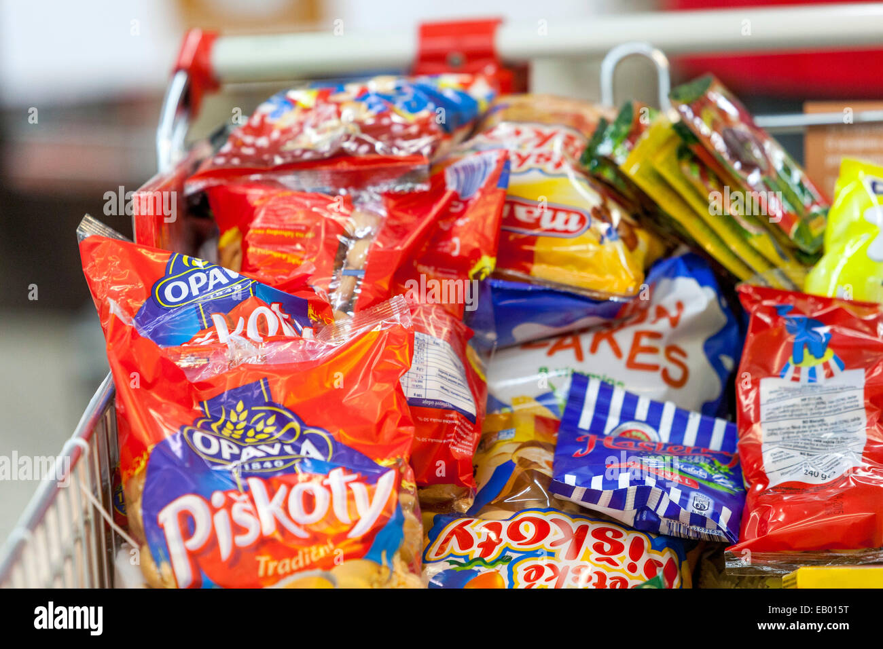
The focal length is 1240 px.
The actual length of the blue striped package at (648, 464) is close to 133 mm.
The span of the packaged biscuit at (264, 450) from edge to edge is 204 mm.
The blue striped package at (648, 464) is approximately 84 mm in width.
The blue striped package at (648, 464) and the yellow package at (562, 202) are 240 mm apart.
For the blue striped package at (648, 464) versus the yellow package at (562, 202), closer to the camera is the blue striped package.
